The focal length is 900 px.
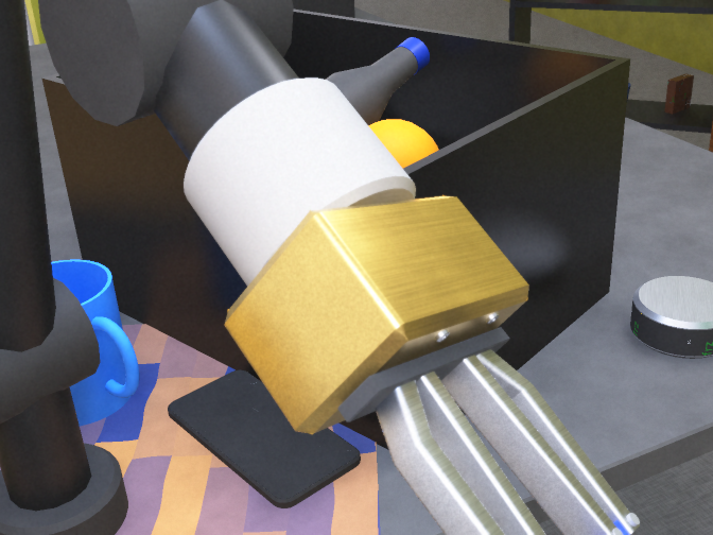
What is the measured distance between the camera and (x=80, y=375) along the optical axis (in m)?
0.552

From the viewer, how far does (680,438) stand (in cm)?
65.8

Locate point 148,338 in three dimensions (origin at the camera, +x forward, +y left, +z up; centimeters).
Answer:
(81.3, 18.8, -6.4)

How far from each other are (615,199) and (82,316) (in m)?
0.476

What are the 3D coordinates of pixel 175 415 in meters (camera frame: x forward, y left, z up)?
(0.697, 0.140, -0.114)

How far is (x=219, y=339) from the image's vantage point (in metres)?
0.759

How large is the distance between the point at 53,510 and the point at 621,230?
2.084 ft

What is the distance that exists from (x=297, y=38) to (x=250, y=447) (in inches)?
19.36

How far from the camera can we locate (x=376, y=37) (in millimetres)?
899

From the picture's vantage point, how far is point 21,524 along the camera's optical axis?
562 millimetres

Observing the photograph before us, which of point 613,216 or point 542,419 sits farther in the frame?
point 613,216

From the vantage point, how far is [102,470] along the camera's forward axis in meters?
0.603

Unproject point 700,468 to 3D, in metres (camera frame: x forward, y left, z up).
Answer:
(1.660, -0.632, -0.369)

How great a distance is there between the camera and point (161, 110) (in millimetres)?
341

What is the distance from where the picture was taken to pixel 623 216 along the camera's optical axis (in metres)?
0.983

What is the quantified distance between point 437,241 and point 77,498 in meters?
0.375

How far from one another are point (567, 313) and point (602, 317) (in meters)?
0.041

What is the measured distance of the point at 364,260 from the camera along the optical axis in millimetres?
273

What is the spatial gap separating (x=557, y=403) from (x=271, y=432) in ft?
0.727

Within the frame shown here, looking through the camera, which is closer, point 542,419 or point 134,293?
point 542,419
